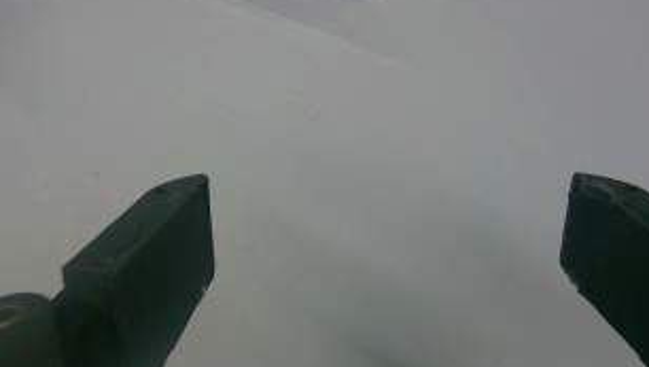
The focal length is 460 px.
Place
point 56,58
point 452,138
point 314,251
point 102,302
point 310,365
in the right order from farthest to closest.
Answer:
point 56,58 > point 452,138 > point 314,251 > point 310,365 > point 102,302

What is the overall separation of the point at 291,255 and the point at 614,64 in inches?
6.72

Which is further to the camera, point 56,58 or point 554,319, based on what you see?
point 56,58

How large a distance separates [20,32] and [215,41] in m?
0.109

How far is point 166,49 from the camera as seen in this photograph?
0.234m

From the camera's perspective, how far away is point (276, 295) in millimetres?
159

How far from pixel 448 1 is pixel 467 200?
122mm

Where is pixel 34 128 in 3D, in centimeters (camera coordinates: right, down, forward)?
(-12.9, -2.5, 21.1)

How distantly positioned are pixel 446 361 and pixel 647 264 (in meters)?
0.084

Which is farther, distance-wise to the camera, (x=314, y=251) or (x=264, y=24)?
(x=264, y=24)

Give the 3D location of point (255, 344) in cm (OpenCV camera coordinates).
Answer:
(-2.2, 5.2, 15.1)

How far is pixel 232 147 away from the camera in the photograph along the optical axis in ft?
0.643

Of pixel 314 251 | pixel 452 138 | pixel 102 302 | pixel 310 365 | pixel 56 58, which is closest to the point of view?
pixel 102 302

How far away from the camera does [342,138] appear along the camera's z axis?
194mm

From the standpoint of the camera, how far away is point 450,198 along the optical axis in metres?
0.175

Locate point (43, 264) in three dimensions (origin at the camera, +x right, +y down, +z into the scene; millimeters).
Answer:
(-102, 29, 173)

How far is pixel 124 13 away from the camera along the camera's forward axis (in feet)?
0.830

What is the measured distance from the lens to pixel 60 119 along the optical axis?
21.2cm

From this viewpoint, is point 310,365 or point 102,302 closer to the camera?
point 102,302

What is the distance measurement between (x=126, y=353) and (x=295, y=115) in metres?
0.148

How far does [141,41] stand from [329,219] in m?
0.144

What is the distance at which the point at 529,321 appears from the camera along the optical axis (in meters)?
0.148

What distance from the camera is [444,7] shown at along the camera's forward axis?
9.27 inches
